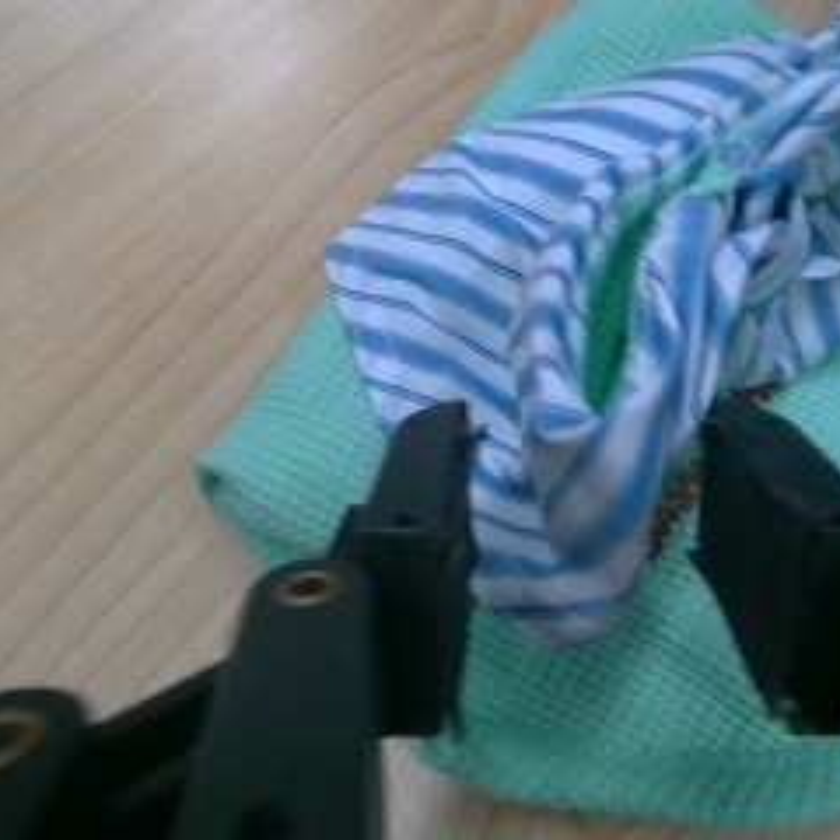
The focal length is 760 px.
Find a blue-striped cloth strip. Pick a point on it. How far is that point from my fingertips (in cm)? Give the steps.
Where the fingertips would meet: pixel (572, 470), depth ≈ 11.4 cm
Blue-striped cloth strip: pixel (722, 148), depth ≈ 13.1 cm
Ahead = object depth − fingertip depth = 13.1 − 11.4 = 1.7 cm
Right of the fingertips ≈ 2.8 cm
Down from the fingertips ≈ -5.5 cm
Total distance = √(ahead² + right² + down²) = √(1.7² + 2.8² + (-5.5)²) = 6.4 cm
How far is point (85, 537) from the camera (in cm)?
14.7
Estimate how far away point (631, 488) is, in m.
0.092
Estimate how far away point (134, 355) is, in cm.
16.4
